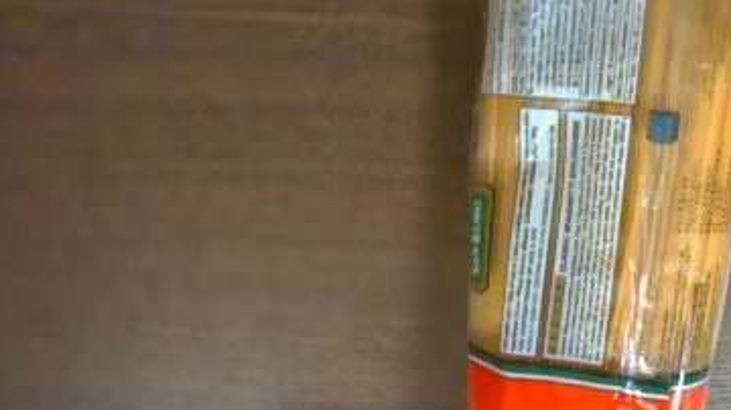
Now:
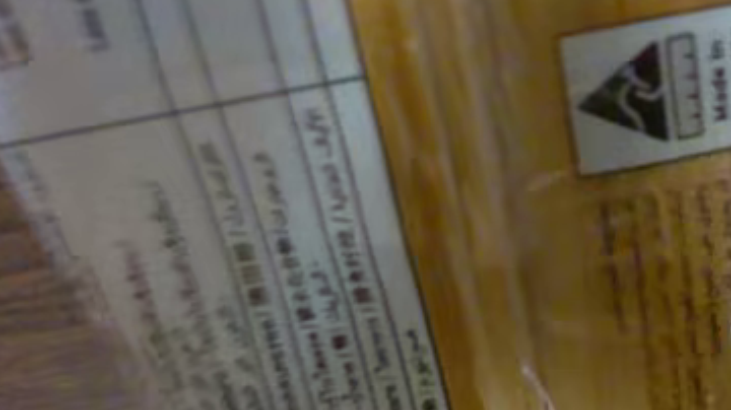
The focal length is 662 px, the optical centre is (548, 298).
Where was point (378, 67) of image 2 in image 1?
out of view
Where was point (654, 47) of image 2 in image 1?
out of view
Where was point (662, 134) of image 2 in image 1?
out of view
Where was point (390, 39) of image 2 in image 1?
out of view
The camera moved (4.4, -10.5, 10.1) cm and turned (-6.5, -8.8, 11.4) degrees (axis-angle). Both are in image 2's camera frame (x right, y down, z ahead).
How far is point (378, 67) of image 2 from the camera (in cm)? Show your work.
Same point in image 1: out of view, so can't triangulate
Estimated depth ≈ 5.0 cm
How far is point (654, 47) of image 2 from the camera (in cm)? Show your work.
Same point in image 1: out of view, so can't triangulate
Estimated depth ≈ 5.1 cm
